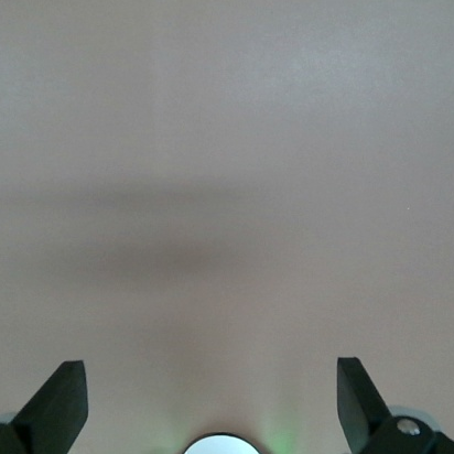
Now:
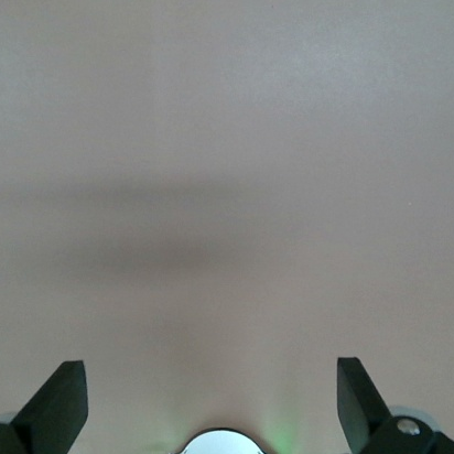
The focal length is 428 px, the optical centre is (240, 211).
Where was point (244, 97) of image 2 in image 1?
[243, 102]
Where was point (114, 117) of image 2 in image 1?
[114, 122]
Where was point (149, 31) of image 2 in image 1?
[149, 37]
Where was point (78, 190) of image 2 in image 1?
[78, 194]
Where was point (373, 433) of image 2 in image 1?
on the gripper
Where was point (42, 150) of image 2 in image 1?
[42, 155]
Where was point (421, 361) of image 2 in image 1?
[420, 366]
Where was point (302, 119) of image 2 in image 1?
[301, 124]
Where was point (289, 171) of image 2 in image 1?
[288, 176]
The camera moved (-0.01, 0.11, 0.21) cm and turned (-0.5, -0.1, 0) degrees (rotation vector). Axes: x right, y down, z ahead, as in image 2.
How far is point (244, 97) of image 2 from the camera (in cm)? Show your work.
Match in image 1: (243, 102)
Lens distortion: small
Corrected for the turn = (243, 102) rotated by (0.5, 0.1, 0) degrees = (244, 98)
Disparity in y = 98 − 97 = 1 px, too small to triangulate
Depth ≈ 59.5 cm
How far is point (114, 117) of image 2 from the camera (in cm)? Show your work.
Match in image 1: (114, 122)
Lens distortion: small
Corrected for the turn = (114, 122) rotated by (0.5, 0.1, 0) degrees = (115, 118)
Disparity in x = 115 − 114 = 1 px, too small to triangulate
Depth ≈ 60.5 cm
